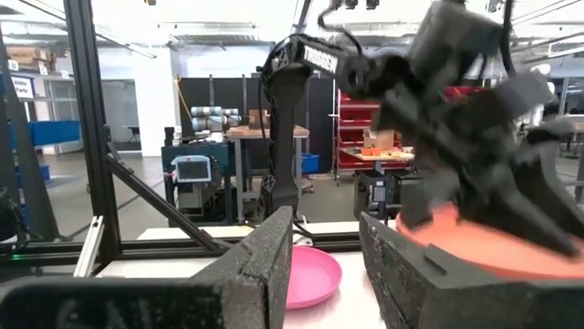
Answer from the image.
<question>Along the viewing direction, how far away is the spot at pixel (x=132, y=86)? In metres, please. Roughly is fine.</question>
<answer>Around 4.7 m.</answer>
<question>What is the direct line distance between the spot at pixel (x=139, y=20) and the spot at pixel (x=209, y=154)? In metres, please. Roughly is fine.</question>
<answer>About 3.0 m.</answer>
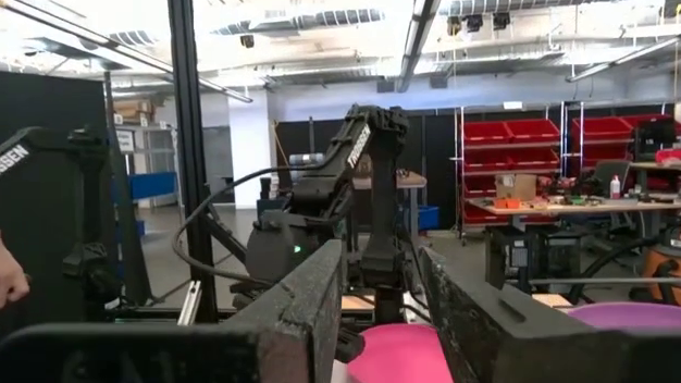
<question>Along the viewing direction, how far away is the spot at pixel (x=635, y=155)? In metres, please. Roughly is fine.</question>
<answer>Around 3.4 m.</answer>
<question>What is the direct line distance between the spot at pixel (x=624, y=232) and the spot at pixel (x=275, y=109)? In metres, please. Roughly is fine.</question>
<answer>About 4.3 m.</answer>
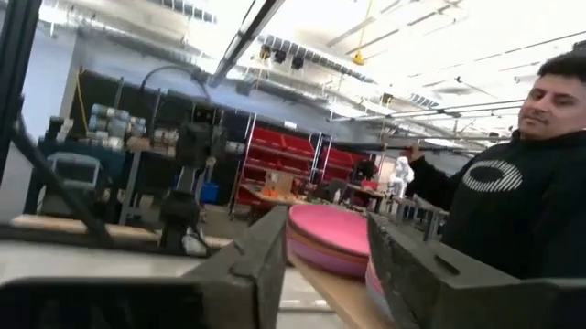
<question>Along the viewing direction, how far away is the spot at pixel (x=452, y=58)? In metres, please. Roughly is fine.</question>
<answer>Around 3.8 m.</answer>
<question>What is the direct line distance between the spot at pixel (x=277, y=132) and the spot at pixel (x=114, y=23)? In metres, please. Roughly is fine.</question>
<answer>About 2.6 m.</answer>
